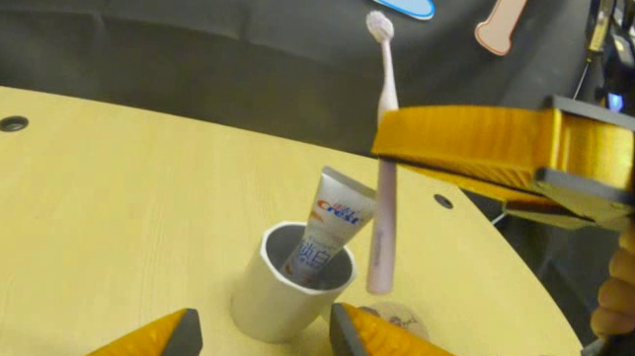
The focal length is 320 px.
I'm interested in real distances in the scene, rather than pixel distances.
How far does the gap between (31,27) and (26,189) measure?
507 mm

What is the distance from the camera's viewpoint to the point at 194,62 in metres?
0.56

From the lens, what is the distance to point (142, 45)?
51.4 centimetres

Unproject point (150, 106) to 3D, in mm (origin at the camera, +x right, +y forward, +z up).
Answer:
(-356, 597, 176)

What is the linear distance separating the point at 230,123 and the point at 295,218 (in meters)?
0.33

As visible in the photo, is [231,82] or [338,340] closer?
[338,340]

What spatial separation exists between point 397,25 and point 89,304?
758 millimetres

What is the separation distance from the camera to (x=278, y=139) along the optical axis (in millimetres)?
664

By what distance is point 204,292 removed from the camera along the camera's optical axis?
0.913 ft

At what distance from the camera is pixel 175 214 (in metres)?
0.35

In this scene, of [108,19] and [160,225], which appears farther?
[108,19]

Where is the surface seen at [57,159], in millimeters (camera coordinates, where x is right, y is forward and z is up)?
(-352, 325, 28)

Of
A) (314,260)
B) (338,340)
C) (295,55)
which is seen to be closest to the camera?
(338,340)

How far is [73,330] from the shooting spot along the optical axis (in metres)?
0.17

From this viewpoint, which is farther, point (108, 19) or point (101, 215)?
point (108, 19)

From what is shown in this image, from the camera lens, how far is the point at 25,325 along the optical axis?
0.15m

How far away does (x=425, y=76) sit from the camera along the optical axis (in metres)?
0.70

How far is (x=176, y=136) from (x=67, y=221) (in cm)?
28.5

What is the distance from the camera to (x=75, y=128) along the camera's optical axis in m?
0.40

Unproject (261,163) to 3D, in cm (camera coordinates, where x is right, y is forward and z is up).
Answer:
(-9.8, 54.8, 3.0)

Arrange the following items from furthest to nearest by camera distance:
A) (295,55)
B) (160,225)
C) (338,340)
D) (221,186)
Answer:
(295,55)
(221,186)
(160,225)
(338,340)

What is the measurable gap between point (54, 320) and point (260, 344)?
18.9cm

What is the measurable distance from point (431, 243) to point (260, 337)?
0.39 m
